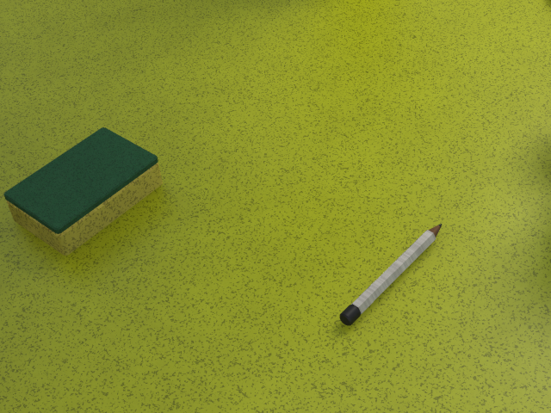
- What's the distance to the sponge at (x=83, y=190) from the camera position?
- Roughly 62.0 centimetres
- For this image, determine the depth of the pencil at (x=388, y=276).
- Roughly 56.6 centimetres
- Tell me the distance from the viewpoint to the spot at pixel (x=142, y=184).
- Roughly 64.3 centimetres
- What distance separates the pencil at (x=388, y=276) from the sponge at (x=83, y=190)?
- Roughly 23.6 centimetres
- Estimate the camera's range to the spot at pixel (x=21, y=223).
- Roughly 63.4 centimetres
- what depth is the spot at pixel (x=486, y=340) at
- Roughly 53.4 centimetres
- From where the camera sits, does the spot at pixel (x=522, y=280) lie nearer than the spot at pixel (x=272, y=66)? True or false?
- True
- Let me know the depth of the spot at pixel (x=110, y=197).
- Roughly 62.3 centimetres
